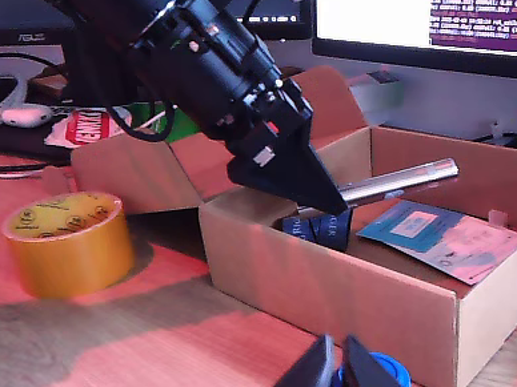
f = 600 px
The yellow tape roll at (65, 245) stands 2 inches high.
